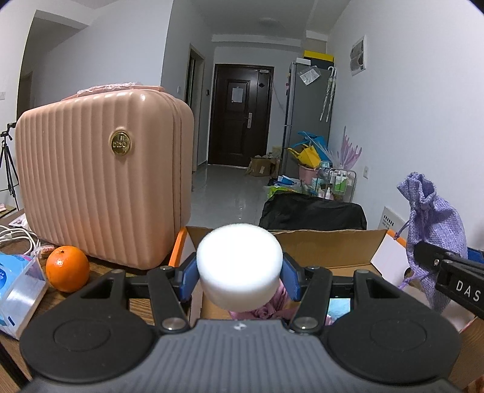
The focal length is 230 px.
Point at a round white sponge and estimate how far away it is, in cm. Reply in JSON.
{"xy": [239, 266], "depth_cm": 12.4}
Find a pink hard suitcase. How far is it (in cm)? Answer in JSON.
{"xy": [103, 178], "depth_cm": 22.7}
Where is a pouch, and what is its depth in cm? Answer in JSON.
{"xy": [432, 233], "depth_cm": 14.5}
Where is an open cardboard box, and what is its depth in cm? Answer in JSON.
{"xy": [326, 245], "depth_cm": 31.4}
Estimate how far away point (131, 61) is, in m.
2.03
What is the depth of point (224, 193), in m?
3.05
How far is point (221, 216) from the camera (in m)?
2.38
